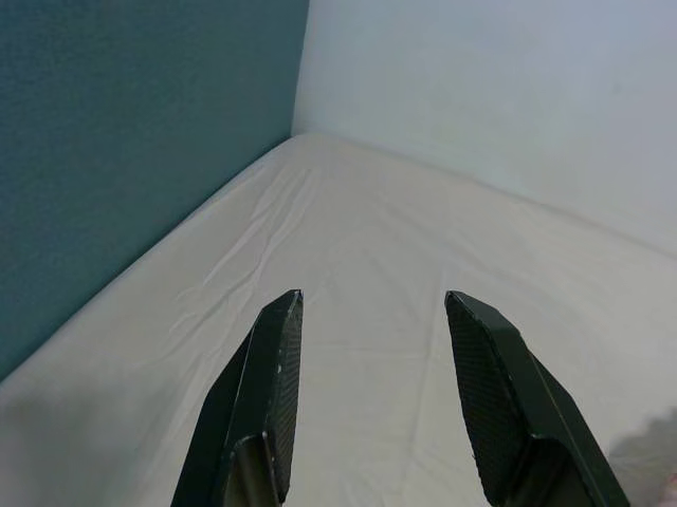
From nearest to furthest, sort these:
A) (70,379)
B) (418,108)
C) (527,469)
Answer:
(527,469) → (70,379) → (418,108)

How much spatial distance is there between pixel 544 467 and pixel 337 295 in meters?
0.516

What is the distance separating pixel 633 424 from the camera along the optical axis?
48.5cm

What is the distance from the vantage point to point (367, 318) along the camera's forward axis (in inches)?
21.98

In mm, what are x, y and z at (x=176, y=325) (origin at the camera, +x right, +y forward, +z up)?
(-190, 504, -91)

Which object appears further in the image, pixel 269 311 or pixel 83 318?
pixel 83 318

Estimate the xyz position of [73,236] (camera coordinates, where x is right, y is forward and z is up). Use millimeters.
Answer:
(-280, 455, 13)

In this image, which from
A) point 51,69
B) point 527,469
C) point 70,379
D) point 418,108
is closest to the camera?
point 527,469

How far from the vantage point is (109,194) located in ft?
1.571

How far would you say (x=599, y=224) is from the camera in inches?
33.17

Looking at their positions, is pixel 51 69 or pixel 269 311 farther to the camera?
pixel 51 69

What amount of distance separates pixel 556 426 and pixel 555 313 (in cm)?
61.4

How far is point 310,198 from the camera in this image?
74.7 centimetres

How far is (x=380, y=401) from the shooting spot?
46.8 centimetres

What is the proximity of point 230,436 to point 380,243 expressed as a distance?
0.619m

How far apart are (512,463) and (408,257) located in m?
0.597

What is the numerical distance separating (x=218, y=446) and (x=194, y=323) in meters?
0.474

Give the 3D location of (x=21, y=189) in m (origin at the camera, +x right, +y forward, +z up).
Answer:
(-0.274, 0.372, 0.051)

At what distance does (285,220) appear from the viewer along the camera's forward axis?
0.687m

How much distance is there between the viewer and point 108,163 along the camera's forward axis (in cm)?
45.7

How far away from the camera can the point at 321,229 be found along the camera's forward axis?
2.248 feet

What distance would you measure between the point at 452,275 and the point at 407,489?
0.324 metres
